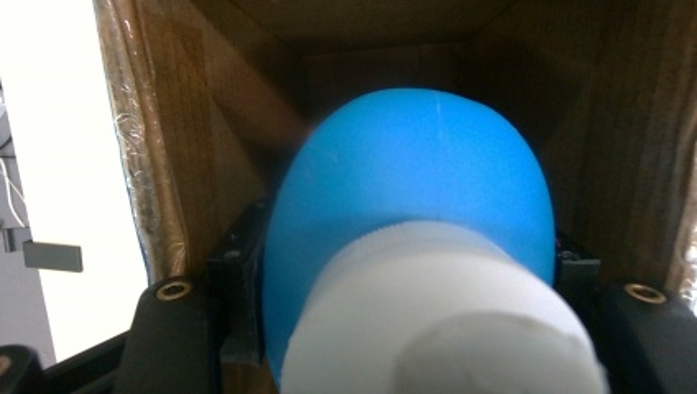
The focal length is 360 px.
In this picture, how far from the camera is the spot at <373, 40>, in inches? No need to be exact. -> around 7 in
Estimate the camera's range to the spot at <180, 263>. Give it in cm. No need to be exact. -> around 7 cm
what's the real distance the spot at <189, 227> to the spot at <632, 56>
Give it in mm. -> around 94 mm
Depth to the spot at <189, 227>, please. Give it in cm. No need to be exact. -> around 7 cm
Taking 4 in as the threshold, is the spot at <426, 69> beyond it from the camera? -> yes
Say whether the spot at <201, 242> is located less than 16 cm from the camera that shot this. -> yes
